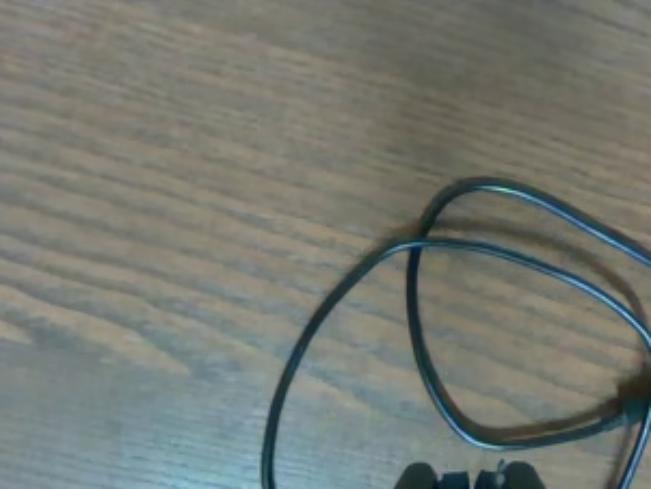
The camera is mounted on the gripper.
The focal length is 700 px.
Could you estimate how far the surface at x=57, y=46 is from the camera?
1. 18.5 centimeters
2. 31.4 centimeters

2

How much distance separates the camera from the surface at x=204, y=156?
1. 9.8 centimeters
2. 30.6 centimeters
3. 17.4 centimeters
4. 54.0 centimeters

2

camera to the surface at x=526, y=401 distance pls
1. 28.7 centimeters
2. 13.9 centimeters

1

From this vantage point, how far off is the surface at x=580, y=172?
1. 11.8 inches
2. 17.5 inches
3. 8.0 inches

1

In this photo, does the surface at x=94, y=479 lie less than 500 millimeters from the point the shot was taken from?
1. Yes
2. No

1

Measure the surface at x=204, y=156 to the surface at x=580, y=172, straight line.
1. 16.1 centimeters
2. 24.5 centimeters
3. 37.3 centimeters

1

